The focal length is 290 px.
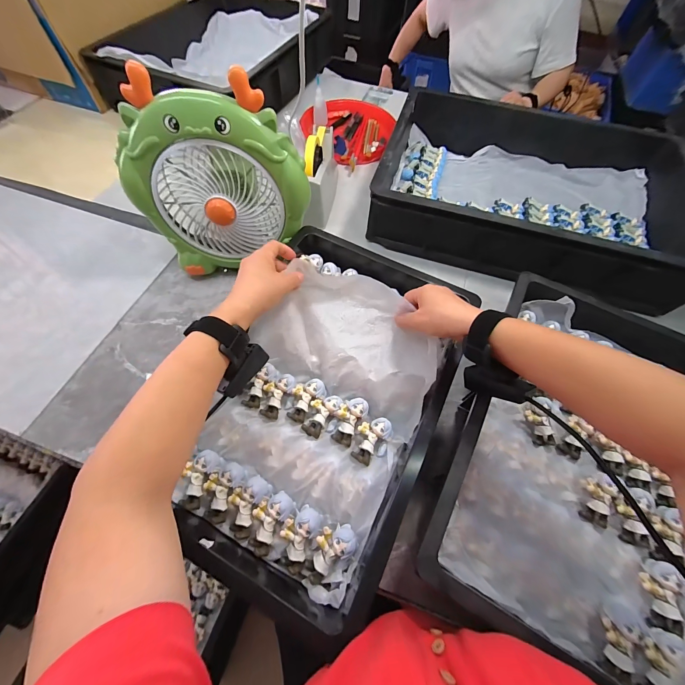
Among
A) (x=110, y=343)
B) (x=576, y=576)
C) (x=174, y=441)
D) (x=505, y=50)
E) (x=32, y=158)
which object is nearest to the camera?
(x=174, y=441)

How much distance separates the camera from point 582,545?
0.333 meters

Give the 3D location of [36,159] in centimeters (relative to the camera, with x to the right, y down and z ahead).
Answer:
(-76.3, -45.7, 73.2)

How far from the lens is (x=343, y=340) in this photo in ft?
1.362

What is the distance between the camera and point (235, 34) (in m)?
0.899

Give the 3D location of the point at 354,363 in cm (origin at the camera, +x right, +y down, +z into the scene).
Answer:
(1.6, 2.9, 39.7)

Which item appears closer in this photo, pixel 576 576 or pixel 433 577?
pixel 433 577

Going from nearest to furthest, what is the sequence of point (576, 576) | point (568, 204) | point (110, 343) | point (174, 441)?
point (174, 441)
point (576, 576)
point (110, 343)
point (568, 204)

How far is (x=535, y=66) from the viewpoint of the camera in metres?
0.837

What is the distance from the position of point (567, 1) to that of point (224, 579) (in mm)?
1344

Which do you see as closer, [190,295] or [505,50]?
[190,295]

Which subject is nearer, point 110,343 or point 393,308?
point 393,308

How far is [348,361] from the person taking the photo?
39.9cm

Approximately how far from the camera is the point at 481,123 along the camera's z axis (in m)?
0.664

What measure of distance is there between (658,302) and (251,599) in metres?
0.711

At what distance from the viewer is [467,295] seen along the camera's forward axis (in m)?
0.450

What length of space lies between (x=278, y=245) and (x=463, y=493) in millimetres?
395

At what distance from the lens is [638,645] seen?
0.279 metres

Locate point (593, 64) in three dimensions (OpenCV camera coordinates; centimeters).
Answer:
(142.0, -157.1, 166.3)

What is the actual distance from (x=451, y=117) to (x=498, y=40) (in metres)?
0.421

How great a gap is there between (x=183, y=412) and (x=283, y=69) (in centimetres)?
90.3

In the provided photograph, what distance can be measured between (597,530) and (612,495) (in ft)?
0.143

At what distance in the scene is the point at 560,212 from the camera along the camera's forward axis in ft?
1.994
